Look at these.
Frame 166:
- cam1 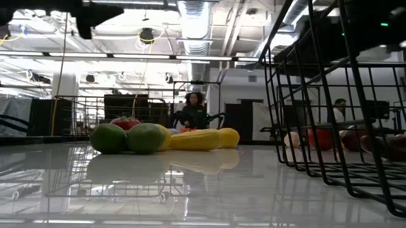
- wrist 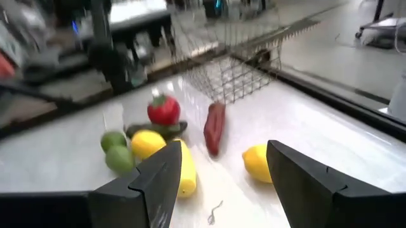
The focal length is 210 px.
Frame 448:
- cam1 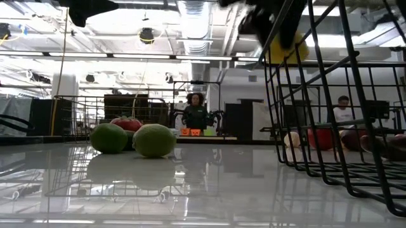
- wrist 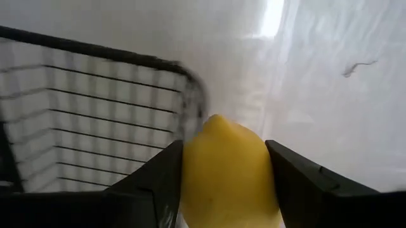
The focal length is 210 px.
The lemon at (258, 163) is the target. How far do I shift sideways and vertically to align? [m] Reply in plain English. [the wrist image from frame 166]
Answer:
0.058 m to the right and 0.101 m down in the gripper's frame.
